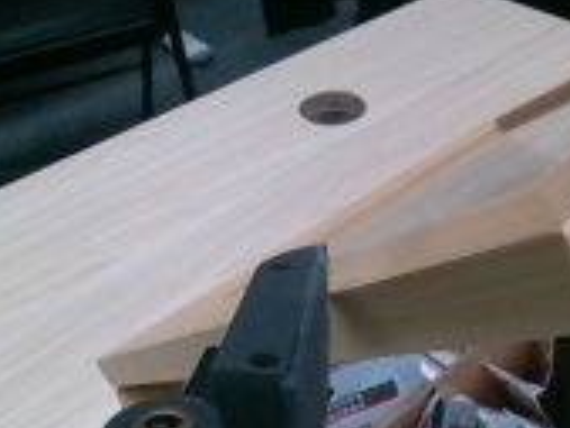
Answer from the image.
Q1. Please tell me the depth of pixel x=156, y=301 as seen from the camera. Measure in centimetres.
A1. The camera is 40.7 cm from pixel x=156, y=301.

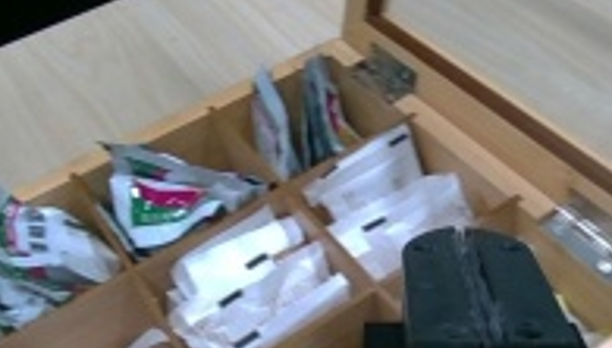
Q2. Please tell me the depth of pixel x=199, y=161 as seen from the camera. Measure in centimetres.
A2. The camera is 34.9 cm from pixel x=199, y=161.

